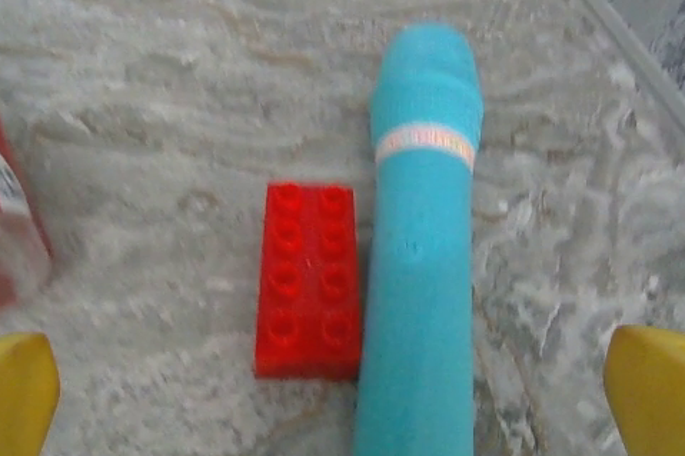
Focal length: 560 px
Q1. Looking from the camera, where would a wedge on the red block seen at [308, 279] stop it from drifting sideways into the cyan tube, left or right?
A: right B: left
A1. A

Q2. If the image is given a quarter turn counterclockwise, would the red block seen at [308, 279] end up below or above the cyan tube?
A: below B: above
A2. A

